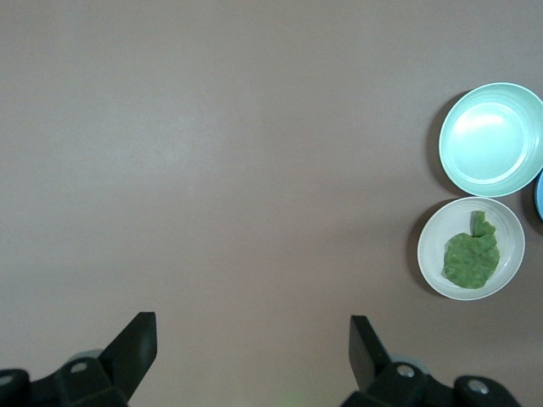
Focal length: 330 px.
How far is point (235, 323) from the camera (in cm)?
65.2
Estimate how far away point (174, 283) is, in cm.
63.9
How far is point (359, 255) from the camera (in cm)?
63.1
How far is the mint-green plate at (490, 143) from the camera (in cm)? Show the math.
Actual span ≈ 19.7 cm
Edge pixels: (490, 84), (490, 197)
Apparent span = 197 − 84 = 113 px
Distance = focal length × actual span ÷ apparent span = 330 × 19.7 ÷ 113 = 57.5 cm
